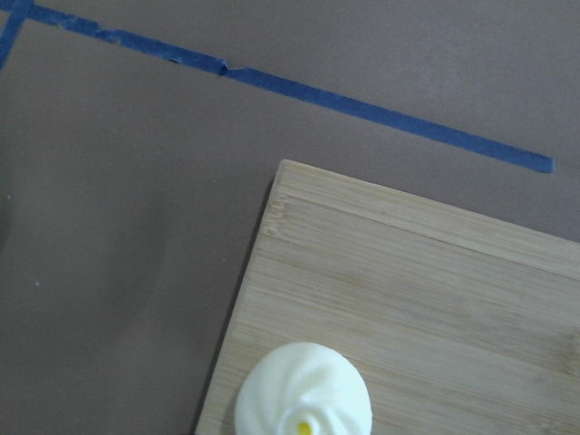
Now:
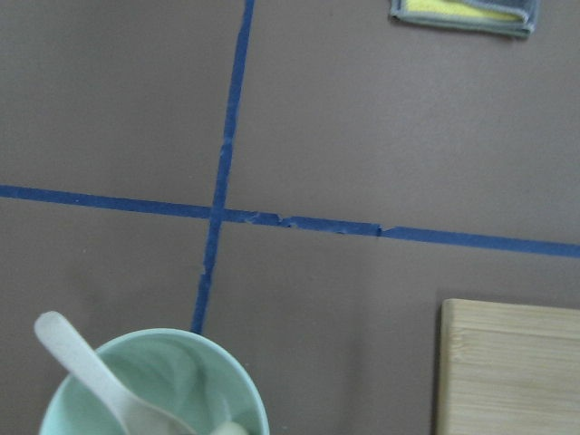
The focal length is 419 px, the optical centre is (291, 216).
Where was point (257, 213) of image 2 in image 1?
[74, 17]
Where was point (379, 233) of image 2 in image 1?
[223, 71]
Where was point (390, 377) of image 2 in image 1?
[188, 246]
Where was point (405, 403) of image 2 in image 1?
[199, 281]
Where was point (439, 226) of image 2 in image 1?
[301, 77]
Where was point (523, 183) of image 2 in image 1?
[422, 47]
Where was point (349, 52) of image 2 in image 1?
out of view
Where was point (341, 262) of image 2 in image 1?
[164, 96]
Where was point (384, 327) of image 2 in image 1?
[198, 185]
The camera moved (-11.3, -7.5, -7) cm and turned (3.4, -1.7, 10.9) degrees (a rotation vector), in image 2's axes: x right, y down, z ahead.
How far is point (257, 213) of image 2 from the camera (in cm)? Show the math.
Same point in image 1: (74, 17)
Lens distortion: small
Corrected for the turn = (74, 17) rotated by (-3.4, 1.7, -10.9) degrees = (64, 91)
Shift in x = 64 - 257 = -193 px
Pixels from centre = 64 - 291 = -227 px
Depth = (focal length × move right - pixels from centre × move ahead) / shift = (419 × (-11.3) - (-227) × (-7)) / (-193) = (-4734.7 - 1589) / (-193) = -6323.7 / (-193) = 32.8 cm
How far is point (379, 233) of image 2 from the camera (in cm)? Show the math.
Same point in image 1: (223, 71)
Lens distortion: small
Corrected for the turn = (223, 71) rotated by (-3.4, 1.7, -10.9) degrees = (213, 113)
Shift in x = 213 - 379 = -166 px
Pixels from centre = 213 - 291 = -78 px
Depth = (focal length × move right - pixels from centre × move ahead) / shift = (419 × (-11.3) - (-78) × (-7)) / (-166) = (-4734.7 - 546) / (-166) = -5280.7 / (-166) = 31.8 cm
